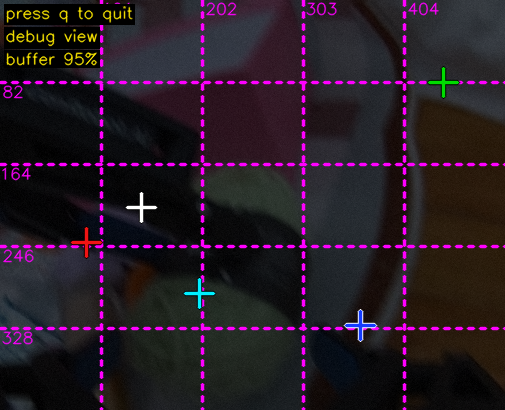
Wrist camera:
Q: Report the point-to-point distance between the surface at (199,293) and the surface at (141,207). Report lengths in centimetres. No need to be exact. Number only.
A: 5
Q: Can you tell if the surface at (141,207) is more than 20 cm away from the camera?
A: Nope
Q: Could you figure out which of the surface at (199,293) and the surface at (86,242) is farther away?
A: surface at (86,242)
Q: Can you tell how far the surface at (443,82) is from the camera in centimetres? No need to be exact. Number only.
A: 31
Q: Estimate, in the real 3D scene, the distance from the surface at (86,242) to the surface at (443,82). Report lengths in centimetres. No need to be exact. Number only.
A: 35
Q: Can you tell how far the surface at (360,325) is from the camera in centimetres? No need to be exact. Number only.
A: 18
